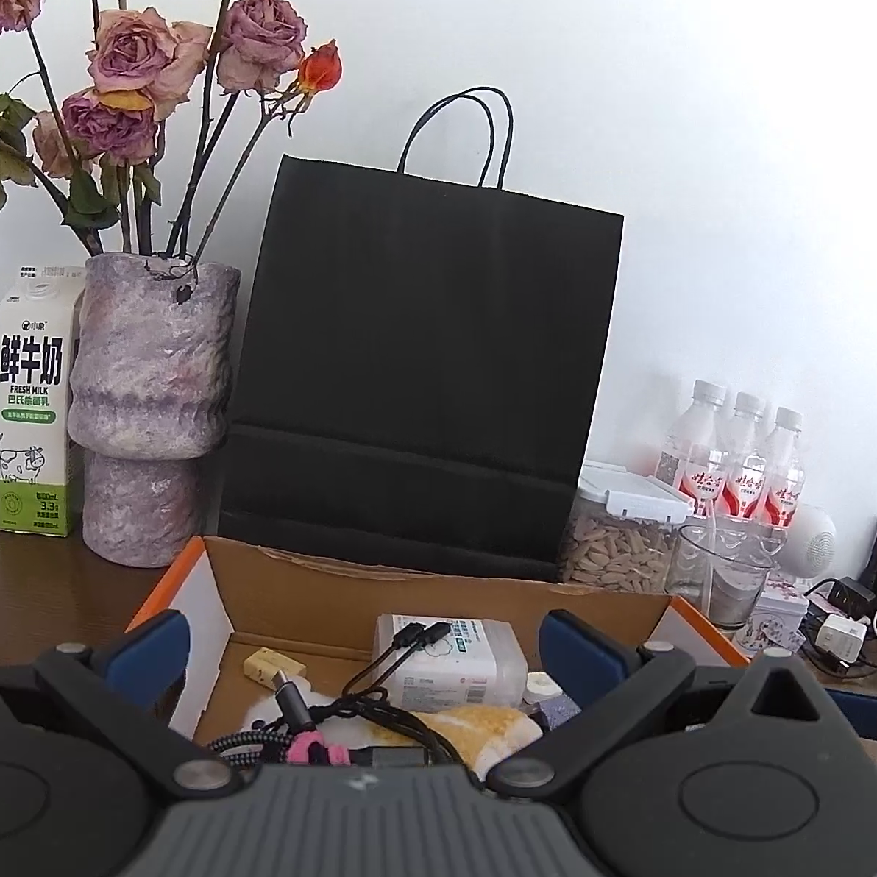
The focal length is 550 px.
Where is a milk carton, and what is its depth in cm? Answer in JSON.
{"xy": [32, 406], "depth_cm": 39.0}
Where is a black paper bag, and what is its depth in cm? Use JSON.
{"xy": [422, 384], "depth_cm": 37.1}
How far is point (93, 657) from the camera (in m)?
0.10
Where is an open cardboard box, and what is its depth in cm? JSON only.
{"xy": [444, 590], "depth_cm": 32.8}
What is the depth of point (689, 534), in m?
0.38
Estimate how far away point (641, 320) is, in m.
0.46
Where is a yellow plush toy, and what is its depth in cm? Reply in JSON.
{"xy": [481, 726], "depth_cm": 21.5}
